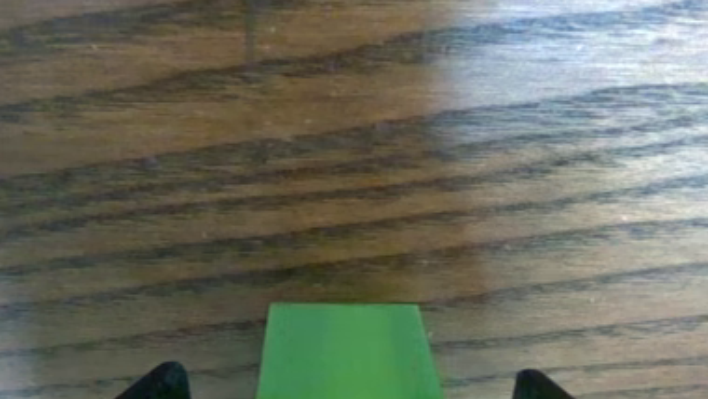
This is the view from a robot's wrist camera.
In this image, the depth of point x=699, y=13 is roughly 9 cm.
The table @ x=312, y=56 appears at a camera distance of 9 cm.
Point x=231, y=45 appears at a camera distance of 9 cm.
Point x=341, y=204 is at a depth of 10 cm.
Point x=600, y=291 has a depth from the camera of 11 cm.
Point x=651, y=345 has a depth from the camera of 11 cm.
